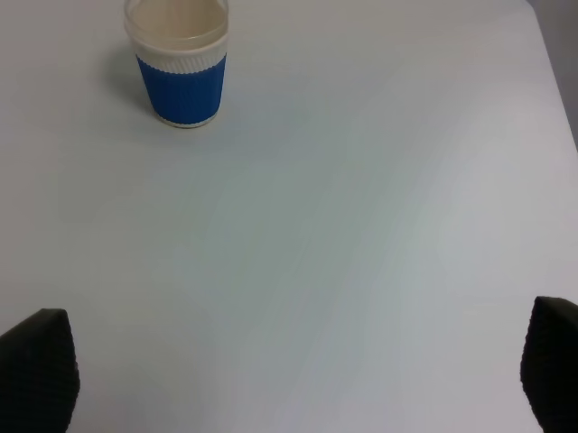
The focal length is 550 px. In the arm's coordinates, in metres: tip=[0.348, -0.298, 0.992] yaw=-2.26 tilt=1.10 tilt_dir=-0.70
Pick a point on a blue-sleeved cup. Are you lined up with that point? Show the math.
Blue-sleeved cup: pixel (178, 64)
Going straight down, the gripper lands: below the picture
Error right in the picture ≈ -0.060 m
Error up in the picture ≈ 0.222 m
Picture right, in the arm's axes = (cos(yaw), sin(yaw)) = (cos(-2.26), sin(-2.26)) = (-0.636, -0.772)
Picture up, in the arm's axes = (-sin(yaw), cos(yaw)) = (0.772, -0.636)
Move = error right * picture right + error up * picture up = -0.060 * (-0.636, -0.772) + 0.222 * (0.772, -0.636) = (0.210, -0.095) m
New position = tip + move = (0.348, -0.298) + (0.210, -0.095) = (0.558, -0.393) m
Distance to move = sqrt(0.210^2 + (-0.095)^2) = 0.230 m
Lined up (within 0.02 m)? 0.230 >= 0.02, so no
